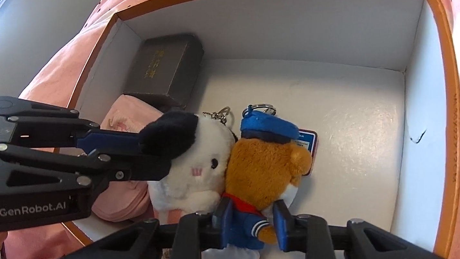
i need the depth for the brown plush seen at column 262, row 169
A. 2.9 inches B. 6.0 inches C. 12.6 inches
B. 6.0 inches
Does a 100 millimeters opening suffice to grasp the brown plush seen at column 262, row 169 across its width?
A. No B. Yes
B. Yes
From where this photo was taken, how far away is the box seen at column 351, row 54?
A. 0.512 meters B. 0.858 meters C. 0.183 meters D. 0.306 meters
C. 0.183 meters
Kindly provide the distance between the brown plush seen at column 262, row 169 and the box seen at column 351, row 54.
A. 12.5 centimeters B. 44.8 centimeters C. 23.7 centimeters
A. 12.5 centimeters
